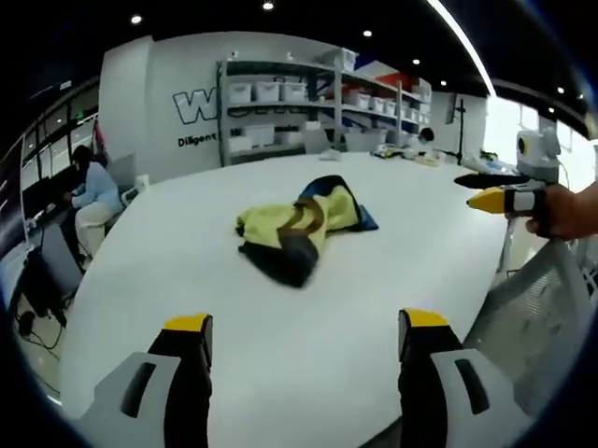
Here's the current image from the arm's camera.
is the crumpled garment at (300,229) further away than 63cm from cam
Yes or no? no
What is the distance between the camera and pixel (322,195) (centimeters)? 42.5cm
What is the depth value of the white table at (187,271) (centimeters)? 28.2cm
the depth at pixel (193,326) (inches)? 3.1in
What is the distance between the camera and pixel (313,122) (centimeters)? 236.3cm
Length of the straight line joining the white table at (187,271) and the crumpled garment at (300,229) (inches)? 8.1in
